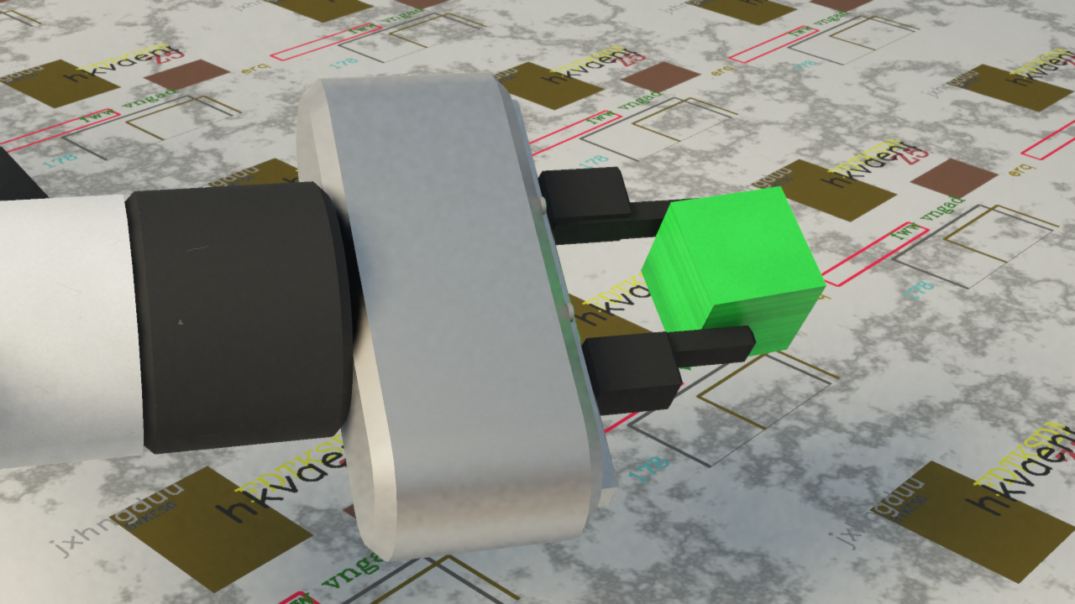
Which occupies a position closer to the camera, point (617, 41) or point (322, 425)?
point (322, 425)

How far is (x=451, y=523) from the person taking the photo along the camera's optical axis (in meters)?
0.394

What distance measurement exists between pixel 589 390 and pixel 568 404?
24 millimetres

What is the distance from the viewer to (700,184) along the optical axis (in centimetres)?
84.7

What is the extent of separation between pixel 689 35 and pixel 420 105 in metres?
0.615

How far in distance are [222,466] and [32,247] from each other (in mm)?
249

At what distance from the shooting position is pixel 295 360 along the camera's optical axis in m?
0.397

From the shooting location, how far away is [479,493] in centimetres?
39.3

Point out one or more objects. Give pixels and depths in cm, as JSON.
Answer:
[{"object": "block", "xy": [734, 268], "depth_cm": 44.2}]

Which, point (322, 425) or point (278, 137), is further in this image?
point (278, 137)

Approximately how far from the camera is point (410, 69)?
976mm

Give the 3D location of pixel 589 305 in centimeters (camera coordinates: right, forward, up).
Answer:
(2.3, 73.5, -0.2)

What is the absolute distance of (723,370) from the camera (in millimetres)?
691

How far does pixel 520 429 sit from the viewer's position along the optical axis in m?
0.397

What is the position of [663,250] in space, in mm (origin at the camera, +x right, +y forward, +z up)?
(35, 461, 14)

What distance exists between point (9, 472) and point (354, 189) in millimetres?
260

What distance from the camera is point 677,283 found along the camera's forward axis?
17.90 inches

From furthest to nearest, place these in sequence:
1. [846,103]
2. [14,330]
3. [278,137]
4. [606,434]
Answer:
[846,103], [278,137], [606,434], [14,330]
